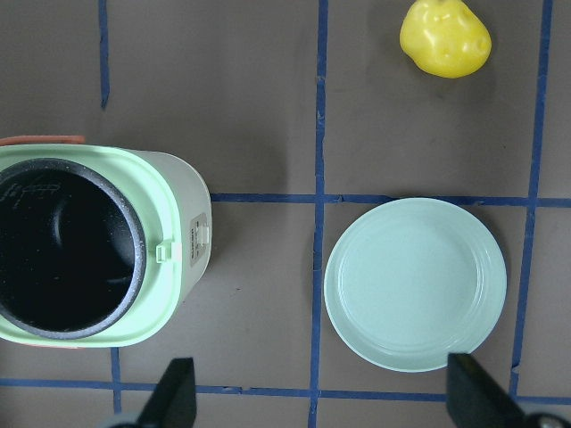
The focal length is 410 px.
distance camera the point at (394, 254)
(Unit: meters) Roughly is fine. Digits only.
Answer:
0.47
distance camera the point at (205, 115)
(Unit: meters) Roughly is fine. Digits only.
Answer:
0.47
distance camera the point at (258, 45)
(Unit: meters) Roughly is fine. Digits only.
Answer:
0.46
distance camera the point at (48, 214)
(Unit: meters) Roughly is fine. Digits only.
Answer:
0.40
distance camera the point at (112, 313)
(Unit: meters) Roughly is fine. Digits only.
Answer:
0.31
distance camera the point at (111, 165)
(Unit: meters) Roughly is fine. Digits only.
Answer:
0.30
